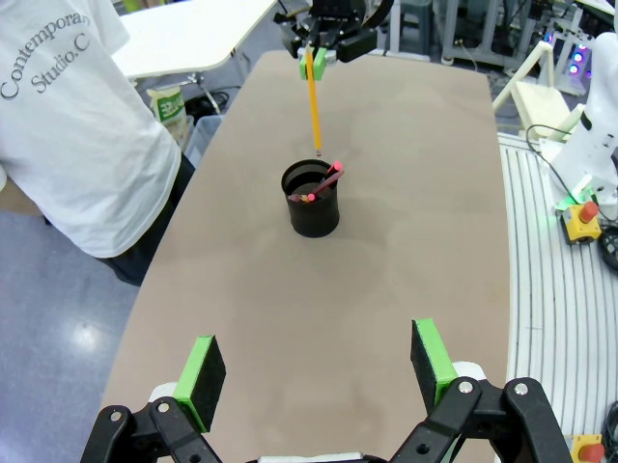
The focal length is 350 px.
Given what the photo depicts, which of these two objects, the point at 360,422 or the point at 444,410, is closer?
the point at 444,410

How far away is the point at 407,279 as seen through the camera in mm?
524

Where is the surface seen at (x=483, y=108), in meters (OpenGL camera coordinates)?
(0.395, 0.298, -0.699)

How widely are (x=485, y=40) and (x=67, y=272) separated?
10.197 feet

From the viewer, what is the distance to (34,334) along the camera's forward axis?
5.033ft

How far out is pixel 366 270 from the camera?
1.766 ft

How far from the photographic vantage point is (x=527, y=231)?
0.69m

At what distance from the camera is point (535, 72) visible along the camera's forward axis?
85.22 inches

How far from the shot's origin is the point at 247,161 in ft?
2.21

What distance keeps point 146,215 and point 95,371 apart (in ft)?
3.95

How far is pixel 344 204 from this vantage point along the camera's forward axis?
1.977 feet

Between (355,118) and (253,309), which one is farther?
(355,118)

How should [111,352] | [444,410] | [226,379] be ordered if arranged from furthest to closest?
[111,352] → [226,379] → [444,410]

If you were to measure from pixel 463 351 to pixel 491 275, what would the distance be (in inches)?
5.33

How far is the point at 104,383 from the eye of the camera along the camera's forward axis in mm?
1388

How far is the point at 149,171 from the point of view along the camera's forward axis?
0.70 m

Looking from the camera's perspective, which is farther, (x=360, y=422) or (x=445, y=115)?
(x=445, y=115)

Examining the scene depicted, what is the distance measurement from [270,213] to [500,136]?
669 millimetres

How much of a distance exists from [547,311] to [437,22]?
2.40 meters

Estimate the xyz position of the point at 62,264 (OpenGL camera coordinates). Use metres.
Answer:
(-1.495, -0.159, -1.736)

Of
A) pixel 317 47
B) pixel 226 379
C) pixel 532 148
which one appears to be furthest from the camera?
pixel 532 148

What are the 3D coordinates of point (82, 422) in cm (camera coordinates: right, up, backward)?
(-112.1, -90.3, -129.2)

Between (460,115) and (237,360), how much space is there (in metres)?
0.66
